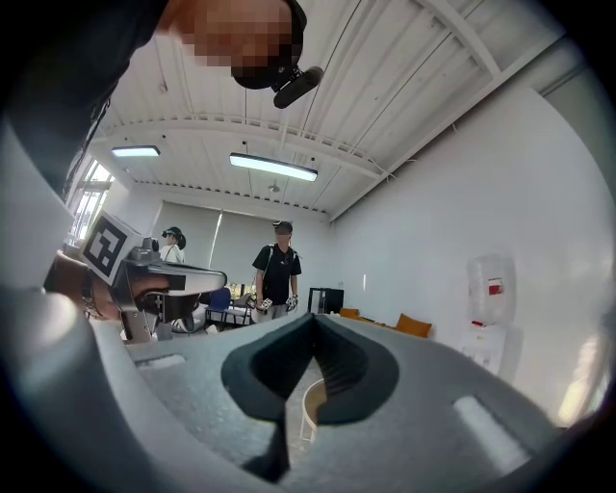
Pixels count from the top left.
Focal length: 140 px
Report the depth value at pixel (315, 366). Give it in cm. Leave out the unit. 164.3
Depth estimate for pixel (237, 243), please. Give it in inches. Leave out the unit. 130.0
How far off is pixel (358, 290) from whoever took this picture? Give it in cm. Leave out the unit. 243.8
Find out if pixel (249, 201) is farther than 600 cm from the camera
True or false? false
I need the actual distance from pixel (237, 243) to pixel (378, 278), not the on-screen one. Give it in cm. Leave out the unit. 314.7
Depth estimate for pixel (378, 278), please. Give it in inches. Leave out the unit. 79.5
